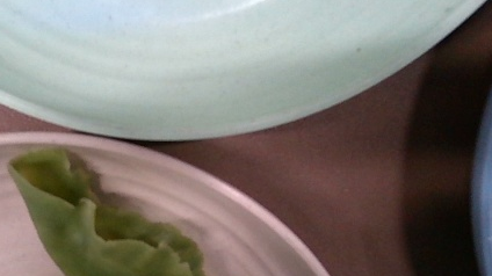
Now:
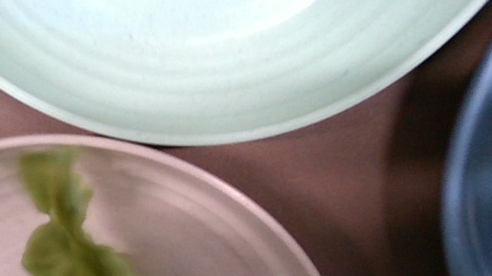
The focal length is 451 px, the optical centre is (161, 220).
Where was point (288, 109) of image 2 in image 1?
[294, 95]
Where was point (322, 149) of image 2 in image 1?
[331, 140]
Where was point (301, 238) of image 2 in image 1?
[309, 241]
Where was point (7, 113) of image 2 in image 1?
out of view
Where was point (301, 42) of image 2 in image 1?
[305, 17]
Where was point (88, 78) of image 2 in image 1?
[62, 66]
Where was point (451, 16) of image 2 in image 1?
out of view
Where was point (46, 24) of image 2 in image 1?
[12, 6]
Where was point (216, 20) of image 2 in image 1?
out of view
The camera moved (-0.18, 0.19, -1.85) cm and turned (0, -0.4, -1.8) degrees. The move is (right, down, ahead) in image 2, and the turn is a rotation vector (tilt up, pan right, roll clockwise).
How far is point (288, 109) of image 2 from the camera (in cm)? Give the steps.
Match in image 1: (294, 95)
Lens distortion: small
With the camera's turn undone = (294, 95) rotated by (0, 0.4, 1.8) degrees = (301, 99)
Shift in x = 301 - 288 = 13 px
Pixels from centre = 301 - 161 = 140 px
Depth = (focal length * move right - pixels from centre * move ahead) / shift = (451 * (-0.18) - 140 * (-1.85)) / 13 = (-81.18 - (-259)) / 13 = 177.82 / 13 = 13.7 cm
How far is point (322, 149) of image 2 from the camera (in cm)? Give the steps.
Match in image 1: (331, 140)
Lens distortion: small
With the camera's turn undone = (331, 140) rotated by (0, 0.4, 1.8) degrees = (337, 145)
Shift in x = 337 - 322 = 15 px
Pixels from centre = 337 - 161 = 176 px
Depth = (focal length * move right - pixels from centre * move ahead) / shift = (451 * (-0.18) - 176 * (-1.85)) / 15 = (-81.18 - (-325.6)) / 15 = 244.42 / 15 = 16.3 cm
